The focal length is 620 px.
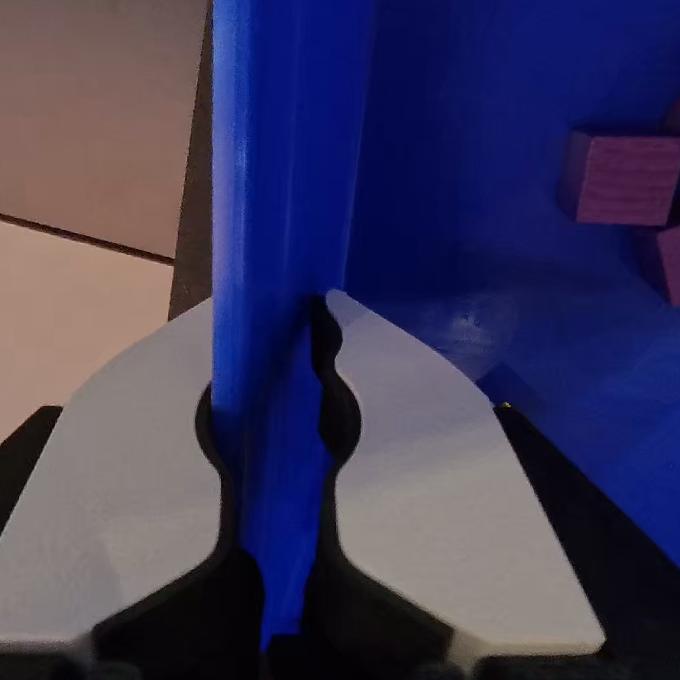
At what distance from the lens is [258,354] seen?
9.8 centimetres

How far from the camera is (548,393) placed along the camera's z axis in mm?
194

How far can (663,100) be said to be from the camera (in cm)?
16.1

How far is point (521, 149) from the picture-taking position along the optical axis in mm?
168

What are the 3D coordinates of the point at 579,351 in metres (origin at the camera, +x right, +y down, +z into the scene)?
(0.069, 0.004, 0.188)

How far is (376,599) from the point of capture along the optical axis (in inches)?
2.67

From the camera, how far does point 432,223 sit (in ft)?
0.579

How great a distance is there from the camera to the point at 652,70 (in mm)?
159

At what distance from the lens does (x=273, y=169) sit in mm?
93

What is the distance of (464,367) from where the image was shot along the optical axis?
7.59 inches

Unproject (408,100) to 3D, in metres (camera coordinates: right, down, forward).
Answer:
(0.017, -0.062, 0.165)
